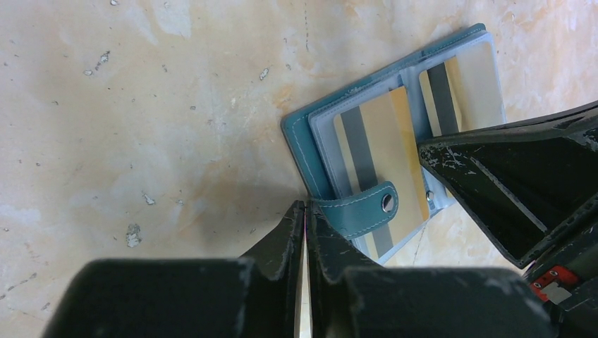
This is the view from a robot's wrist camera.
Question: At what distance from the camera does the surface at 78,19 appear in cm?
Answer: Close to 10.1 cm.

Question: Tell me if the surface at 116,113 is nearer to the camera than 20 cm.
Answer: yes

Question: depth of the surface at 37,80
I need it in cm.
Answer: 9.8 cm or so.

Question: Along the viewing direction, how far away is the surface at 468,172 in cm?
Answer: The camera is 15.8 cm from the surface at 468,172.

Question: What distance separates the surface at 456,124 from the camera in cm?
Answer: Looks like 19.9 cm.

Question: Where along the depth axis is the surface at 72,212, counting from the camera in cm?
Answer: Roughly 10.6 cm.

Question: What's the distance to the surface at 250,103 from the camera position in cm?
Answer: About 13.5 cm.

